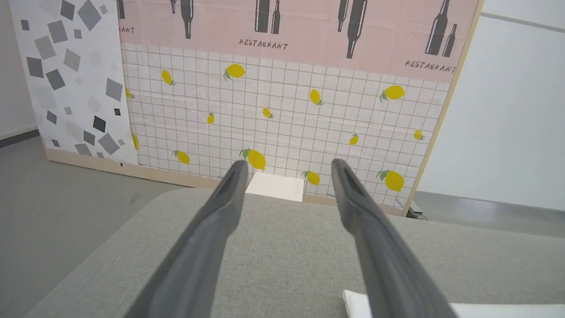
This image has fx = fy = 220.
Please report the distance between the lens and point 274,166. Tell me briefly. Roughly 0.989 m from the viewpoint.
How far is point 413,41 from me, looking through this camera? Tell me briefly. 0.734 m or so.
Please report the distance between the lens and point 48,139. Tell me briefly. The camera is 1.085 m from point 48,139.
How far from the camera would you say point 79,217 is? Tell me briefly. It's about 0.865 m away.
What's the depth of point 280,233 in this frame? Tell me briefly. Estimated at 0.381 m.
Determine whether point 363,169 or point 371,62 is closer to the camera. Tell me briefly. It's point 371,62.
